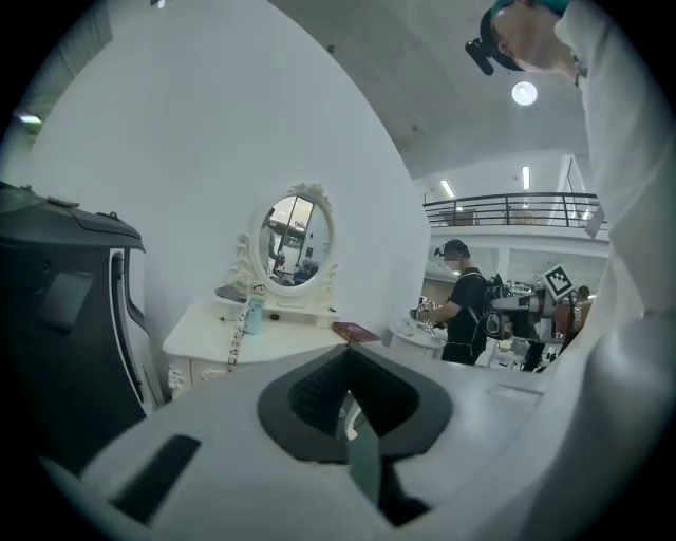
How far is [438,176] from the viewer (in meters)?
4.417

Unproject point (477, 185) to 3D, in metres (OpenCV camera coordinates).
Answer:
(4.300, -2.685, 3.841)

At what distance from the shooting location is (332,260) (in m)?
1.063

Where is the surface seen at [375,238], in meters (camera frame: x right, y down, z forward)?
(0.270, -0.260, 1.305)

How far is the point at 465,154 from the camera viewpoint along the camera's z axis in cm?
323.1

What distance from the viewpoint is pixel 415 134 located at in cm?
351.8

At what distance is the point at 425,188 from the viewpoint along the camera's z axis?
5.083 metres

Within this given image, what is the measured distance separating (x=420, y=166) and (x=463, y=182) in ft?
5.079

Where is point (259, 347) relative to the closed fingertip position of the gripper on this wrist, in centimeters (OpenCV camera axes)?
(-32.1, 23.7, 41.1)

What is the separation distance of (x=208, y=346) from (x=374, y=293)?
1199mm

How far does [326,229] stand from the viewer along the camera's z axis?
1.047 metres

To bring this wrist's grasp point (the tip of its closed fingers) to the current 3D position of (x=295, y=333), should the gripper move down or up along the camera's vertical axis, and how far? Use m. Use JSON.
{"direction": "down", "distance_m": 0.272}

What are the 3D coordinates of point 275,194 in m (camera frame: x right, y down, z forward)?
(-0.373, -0.409, 0.790)

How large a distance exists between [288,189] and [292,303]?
0.662m

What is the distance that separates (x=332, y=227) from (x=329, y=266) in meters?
0.262

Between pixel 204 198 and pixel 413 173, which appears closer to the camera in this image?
pixel 204 198

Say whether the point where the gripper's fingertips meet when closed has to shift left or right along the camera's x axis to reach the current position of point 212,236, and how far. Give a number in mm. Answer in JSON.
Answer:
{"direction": "left", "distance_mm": 629}

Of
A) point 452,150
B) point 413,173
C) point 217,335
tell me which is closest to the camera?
point 217,335

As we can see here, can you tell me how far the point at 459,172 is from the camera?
386.0 centimetres

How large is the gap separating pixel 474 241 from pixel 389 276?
2.917m

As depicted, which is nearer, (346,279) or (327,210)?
(327,210)

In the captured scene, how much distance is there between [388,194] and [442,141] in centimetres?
418.1

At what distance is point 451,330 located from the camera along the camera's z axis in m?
1.227

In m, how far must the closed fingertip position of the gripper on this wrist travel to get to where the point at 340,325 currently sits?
0.857

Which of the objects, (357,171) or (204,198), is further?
(357,171)

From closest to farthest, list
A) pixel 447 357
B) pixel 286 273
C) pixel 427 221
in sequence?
pixel 286 273 < pixel 447 357 < pixel 427 221

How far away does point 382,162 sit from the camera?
128.5 cm
